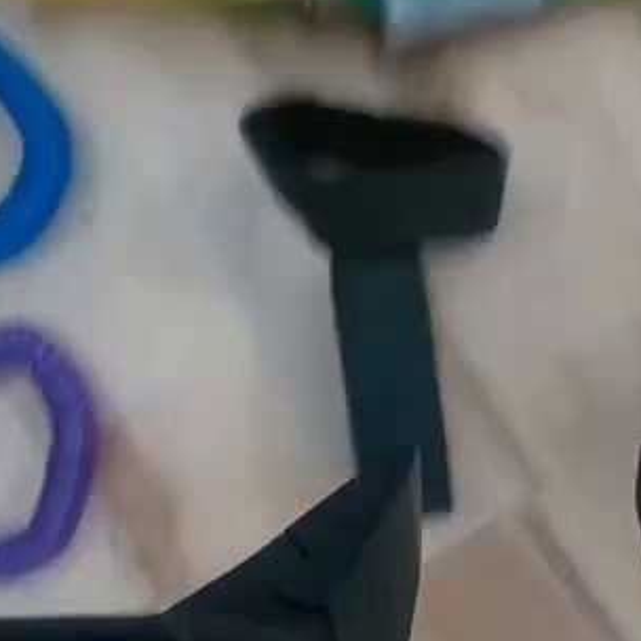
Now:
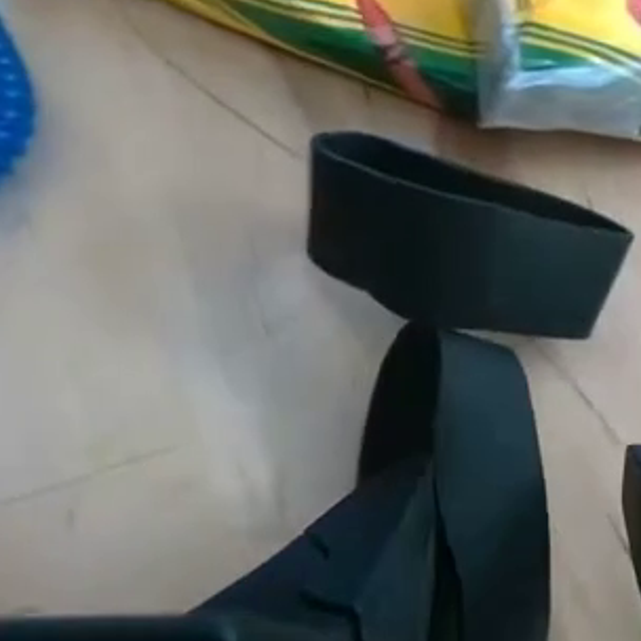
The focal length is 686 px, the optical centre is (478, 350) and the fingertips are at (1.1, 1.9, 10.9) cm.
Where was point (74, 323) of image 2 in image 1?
[141, 284]
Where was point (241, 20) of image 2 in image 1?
[196, 2]
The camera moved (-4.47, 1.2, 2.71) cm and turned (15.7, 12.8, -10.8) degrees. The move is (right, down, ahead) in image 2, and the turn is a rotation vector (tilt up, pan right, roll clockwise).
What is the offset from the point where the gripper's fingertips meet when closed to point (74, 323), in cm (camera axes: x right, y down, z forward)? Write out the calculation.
In image 1: (141, 284)
Lens distortion: small
Corrected for the turn = (141, 284) rotated by (-15.7, -12.8, 10.8) degrees = (-72, 389)
Shift in x = -72 - 74 = -146 px
Pixels from centre = -72 - 478 = -550 px
Depth = (focal length * move right - pixels from centre * move ahead) / shift = (686 * (-4.47) - (-550) * 2.71) / (-146) = (-3066.42 - (-1490.5)) / (-146) = -1575.92 / (-146) = 10.8 cm
Right of the camera = (x - centre x) * depth / focal length = (74 - 478) * 10.8 / 686 = -6.4 cm
Down from the camera = (y - centre y) * depth / focal length = (323 - 350) * 10.8 / 686 = -0.4 cm
Offset = (right, down, depth) - fingertips = (-6.4, -0.4, 10.8) - (1.1, 1.9, 10.9) = (-7.5, -2.3, -0.1) cm
Is that point where the fingertips would close? no
